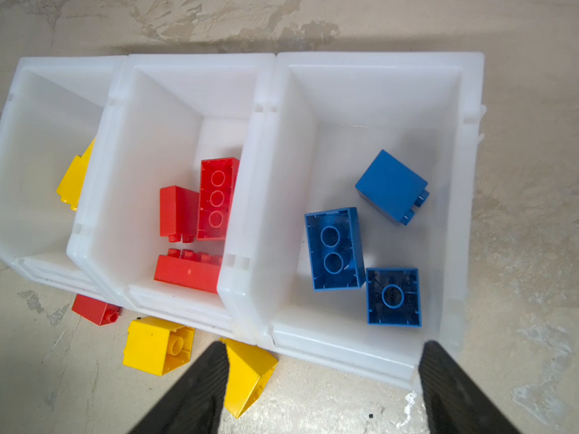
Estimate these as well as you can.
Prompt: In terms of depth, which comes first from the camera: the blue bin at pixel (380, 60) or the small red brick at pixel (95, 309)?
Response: That's the blue bin.

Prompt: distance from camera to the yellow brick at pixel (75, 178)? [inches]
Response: 11.7 inches or so.

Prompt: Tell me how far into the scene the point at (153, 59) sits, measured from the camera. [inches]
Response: Close to 8.5 inches.

